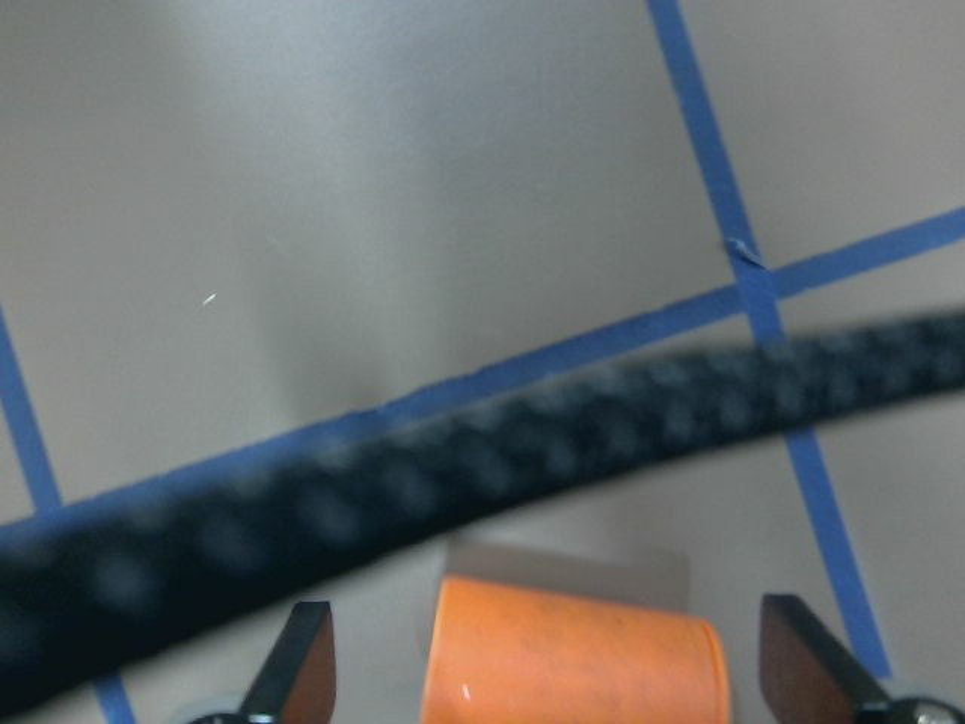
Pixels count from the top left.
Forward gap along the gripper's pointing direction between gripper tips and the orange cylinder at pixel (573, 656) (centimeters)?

Around 2.6 centimeters to go.

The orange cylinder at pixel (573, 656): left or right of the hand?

Right for the orange cylinder at pixel (573, 656).

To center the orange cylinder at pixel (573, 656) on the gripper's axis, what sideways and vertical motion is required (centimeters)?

Move the gripper 1.1 centimeters to the right and 2.4 centimeters down.

